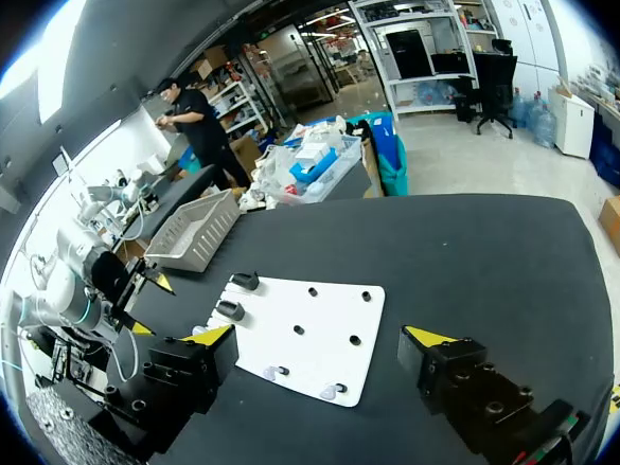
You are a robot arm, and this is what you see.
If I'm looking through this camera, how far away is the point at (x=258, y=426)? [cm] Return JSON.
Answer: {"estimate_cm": 20.6}
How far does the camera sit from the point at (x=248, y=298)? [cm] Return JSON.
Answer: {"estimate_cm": 36.9}
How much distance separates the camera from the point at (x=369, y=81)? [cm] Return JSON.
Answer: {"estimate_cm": 406.6}
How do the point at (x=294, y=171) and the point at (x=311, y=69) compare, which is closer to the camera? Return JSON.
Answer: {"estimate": "point at (x=294, y=171)"}
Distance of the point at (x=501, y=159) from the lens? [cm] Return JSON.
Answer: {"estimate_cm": 133.8}
